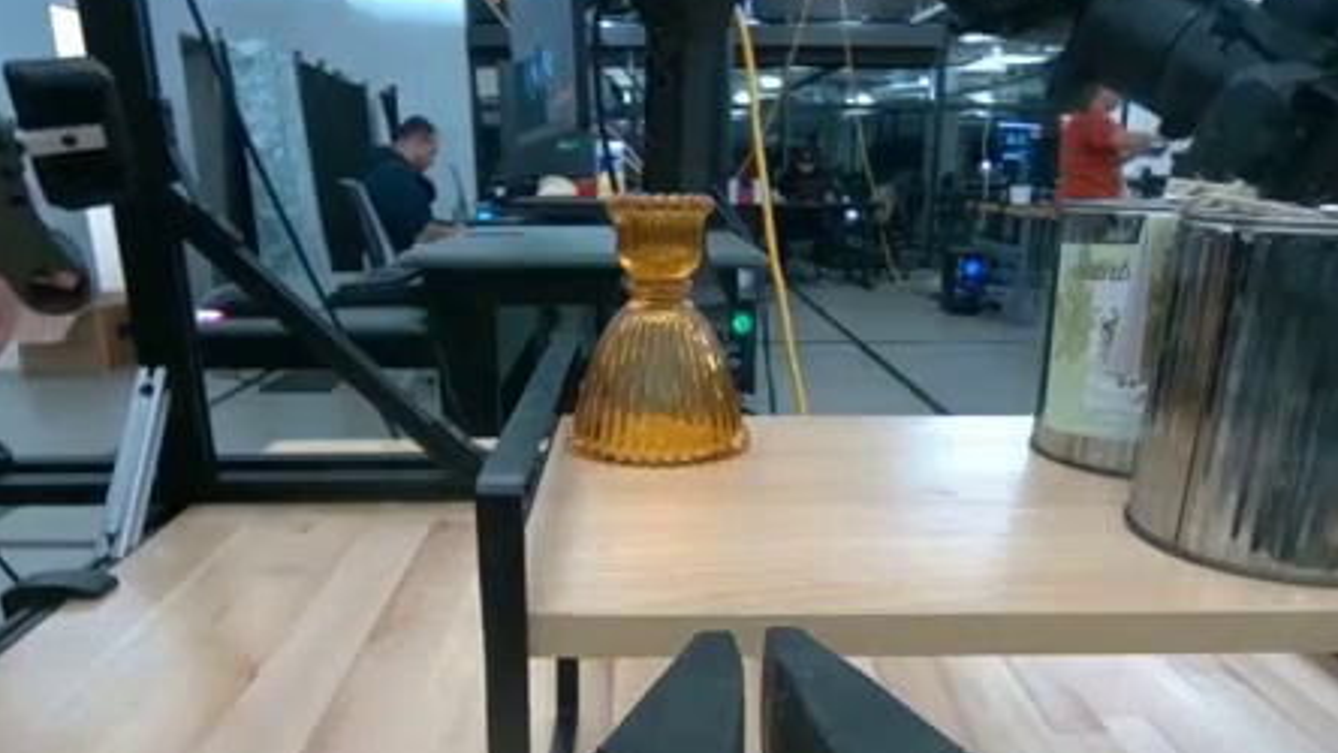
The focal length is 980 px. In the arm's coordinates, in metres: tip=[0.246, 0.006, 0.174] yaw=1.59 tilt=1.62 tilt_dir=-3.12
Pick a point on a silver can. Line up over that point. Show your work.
Silver can: at (1321, 356)
Going straight down, the gripper lands: below the image
Offset right in the image ≈ 0.152 m
Offset up in the image ≈ 0.142 m
Image right, in the arm's axes = (cos(yaw), sin(yaw)) = (cos(1.59), sin(1.59)) = (-0.019, 1.000)
Image up, in the arm's axes = (-sin(yaw), cos(yaw)) = (-1.000, -0.019)
Move = offset right × image right + offset up × image up = 0.152 × (-0.019, 1.000) + 0.142 × (-1.000, -0.019) = (-0.145, 0.149) m
New position = tip + move = (0.246, 0.006) + (-0.145, 0.149) = (0.101, 0.155) m
Distance to move = √((-0.145)² + 0.149²) = 0.208 m
Already lined up (within 0.02 m)? 0.208 ≥ 0.02, so no
